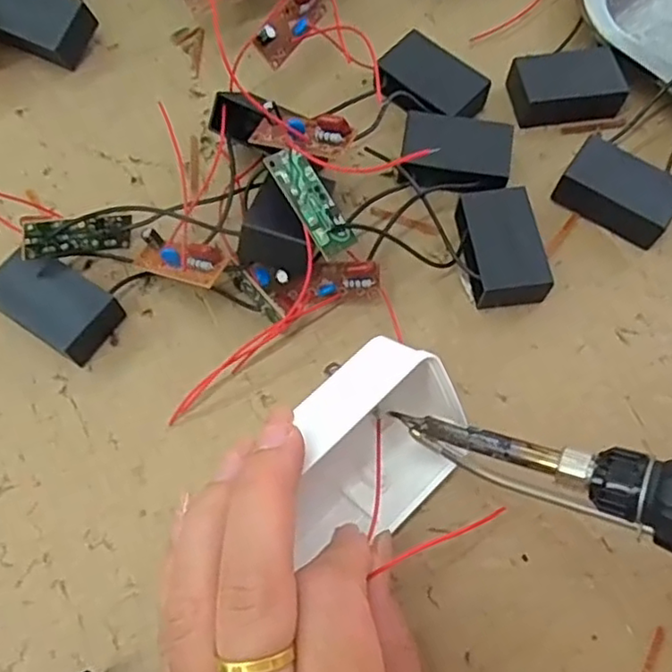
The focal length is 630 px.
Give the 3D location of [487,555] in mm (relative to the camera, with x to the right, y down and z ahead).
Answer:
(54, 78, 226)

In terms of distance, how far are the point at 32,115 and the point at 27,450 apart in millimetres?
164

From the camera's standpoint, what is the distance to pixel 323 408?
19.4 centimetres

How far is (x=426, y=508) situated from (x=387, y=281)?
0.096m

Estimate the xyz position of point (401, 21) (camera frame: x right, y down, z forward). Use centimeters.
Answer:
(3.4, -16.3, 32.8)

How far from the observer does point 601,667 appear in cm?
21.1

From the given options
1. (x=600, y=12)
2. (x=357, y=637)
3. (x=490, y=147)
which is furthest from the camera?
(x=600, y=12)

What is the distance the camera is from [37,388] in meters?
0.249

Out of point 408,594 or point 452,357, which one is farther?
point 452,357

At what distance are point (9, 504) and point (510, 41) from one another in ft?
1.029

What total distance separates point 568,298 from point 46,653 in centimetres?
23.7

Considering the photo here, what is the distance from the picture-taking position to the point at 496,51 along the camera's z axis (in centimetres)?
32.4

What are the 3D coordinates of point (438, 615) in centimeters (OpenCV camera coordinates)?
(3.5, 9.6, 21.7)

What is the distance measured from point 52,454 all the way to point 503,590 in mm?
172

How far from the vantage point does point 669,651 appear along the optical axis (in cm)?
21.2

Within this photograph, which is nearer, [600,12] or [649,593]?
[649,593]

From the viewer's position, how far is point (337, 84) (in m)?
0.312

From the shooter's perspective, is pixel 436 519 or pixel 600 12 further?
pixel 600 12

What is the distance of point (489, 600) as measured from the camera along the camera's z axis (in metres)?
0.220

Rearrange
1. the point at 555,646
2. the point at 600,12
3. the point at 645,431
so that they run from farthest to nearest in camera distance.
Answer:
the point at 600,12 > the point at 645,431 > the point at 555,646

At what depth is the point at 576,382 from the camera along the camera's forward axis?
25.3cm

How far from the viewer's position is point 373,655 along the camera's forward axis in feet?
0.500

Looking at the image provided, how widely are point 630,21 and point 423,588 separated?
0.984ft
